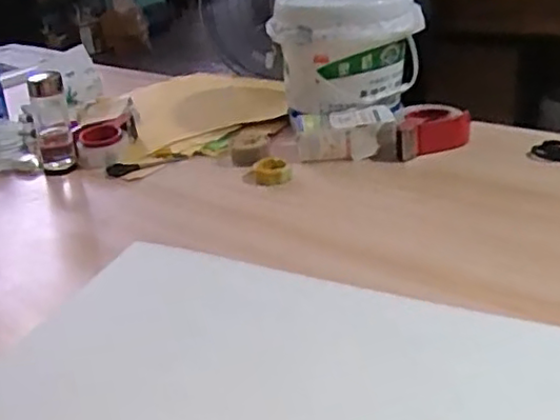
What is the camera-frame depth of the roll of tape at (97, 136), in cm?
135.8
